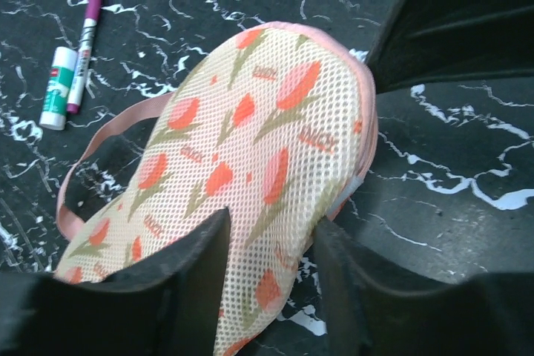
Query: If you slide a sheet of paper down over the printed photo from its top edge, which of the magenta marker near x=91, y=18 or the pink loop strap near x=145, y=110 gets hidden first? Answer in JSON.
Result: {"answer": "the magenta marker"}
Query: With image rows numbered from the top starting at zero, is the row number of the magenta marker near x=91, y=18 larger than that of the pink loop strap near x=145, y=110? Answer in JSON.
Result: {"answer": "no"}
